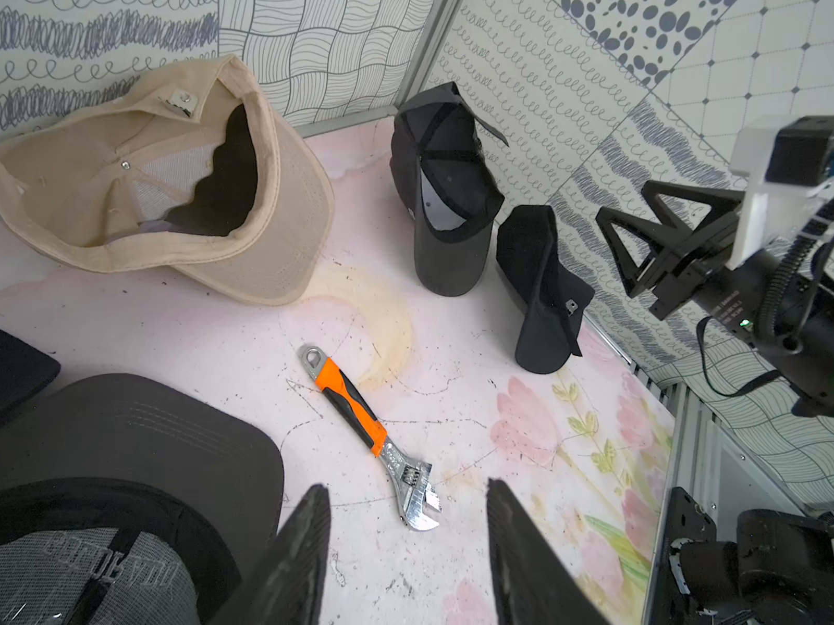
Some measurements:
To line the gripper up with the wrench seen at (365, 422), it needs to move 0.04 meters to the left.
To land the fingertips on the beige cap seen at (142, 178), translate the gripper 0.28 meters to the left, 0.03 meters up and 0.32 meters forward.
Seen from the wrist camera, the black cap seen at (543, 282) is offset from the fingertips by 0.18 meters to the right.
